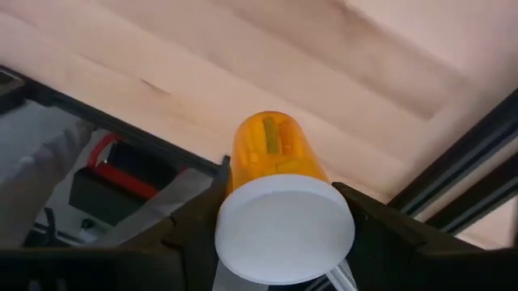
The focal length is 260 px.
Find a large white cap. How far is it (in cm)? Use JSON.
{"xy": [285, 229], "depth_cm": 8.0}
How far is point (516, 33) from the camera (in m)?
0.20
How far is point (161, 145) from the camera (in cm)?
29.5
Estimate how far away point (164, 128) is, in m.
0.28
